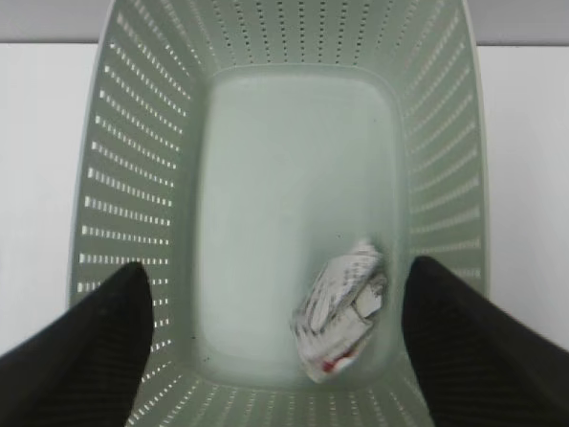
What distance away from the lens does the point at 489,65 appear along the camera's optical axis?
0.257 metres

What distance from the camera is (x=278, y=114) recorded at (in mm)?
261

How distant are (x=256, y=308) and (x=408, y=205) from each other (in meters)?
0.096

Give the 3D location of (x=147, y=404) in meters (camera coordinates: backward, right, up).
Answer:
(-0.206, -0.059, -0.082)

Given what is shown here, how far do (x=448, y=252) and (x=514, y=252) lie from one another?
6.3 cm

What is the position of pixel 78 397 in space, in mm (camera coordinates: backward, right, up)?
(-82, -35, -31)

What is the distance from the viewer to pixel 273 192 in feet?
0.836

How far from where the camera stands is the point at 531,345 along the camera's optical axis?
0.081 m

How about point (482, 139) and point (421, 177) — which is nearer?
point (482, 139)

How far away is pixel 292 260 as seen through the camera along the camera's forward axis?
0.249 meters

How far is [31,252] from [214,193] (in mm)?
106

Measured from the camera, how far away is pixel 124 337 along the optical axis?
10.2 centimetres

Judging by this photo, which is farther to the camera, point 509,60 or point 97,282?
point 509,60

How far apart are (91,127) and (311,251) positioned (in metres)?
0.123

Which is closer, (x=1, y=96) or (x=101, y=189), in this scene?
(x=101, y=189)

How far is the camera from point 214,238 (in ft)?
0.834

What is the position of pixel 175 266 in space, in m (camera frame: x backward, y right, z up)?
(-0.243, -0.056, -0.027)

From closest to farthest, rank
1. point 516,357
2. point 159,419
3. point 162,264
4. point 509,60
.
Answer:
point 516,357
point 159,419
point 162,264
point 509,60

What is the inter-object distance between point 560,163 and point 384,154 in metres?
0.091

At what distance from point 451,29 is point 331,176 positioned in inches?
3.72

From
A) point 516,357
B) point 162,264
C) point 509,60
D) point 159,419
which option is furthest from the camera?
point 509,60

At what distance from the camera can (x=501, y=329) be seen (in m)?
0.085

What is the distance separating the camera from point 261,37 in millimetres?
237
